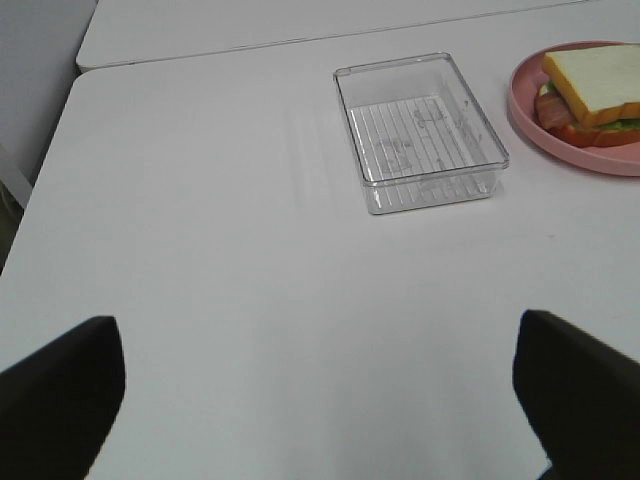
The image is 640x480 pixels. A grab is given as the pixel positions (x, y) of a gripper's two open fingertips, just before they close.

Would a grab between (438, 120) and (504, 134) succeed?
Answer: Yes

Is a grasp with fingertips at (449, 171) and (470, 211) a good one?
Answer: Yes

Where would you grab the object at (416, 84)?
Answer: [[443, 123], [487, 112]]

